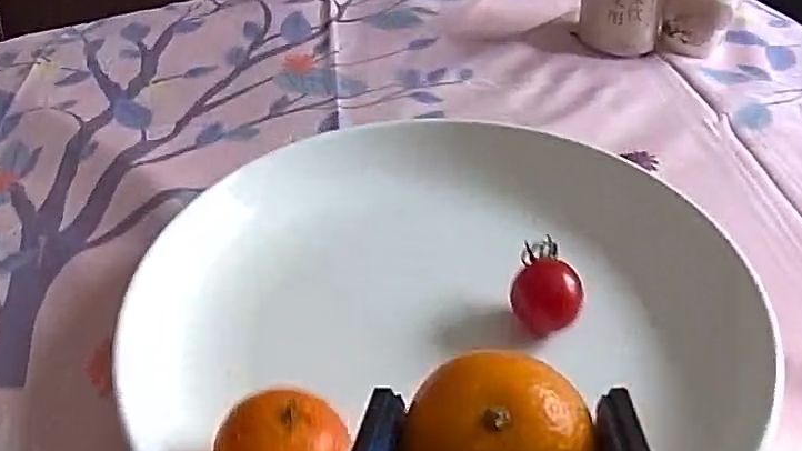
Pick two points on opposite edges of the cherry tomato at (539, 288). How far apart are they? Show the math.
Real size ~ 3.0 cm
Opposite edges: (510, 303), (577, 271)
Apparent size = sqrt((577 - 510)**2 + (303 - 271)**2) = 74 px
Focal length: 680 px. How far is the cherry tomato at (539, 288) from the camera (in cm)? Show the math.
Distance from the camera = focal length * real size / apparent size = 680 * 3.0 / 74 = 27.6 cm
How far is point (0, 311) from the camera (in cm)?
26.8
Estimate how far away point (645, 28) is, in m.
0.509
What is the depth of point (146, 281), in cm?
24.7
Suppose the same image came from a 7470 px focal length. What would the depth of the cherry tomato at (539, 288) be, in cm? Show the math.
Distance from the camera = focal length * real size / apparent size = 7470 * 3.0 / 74 = 302.8 cm
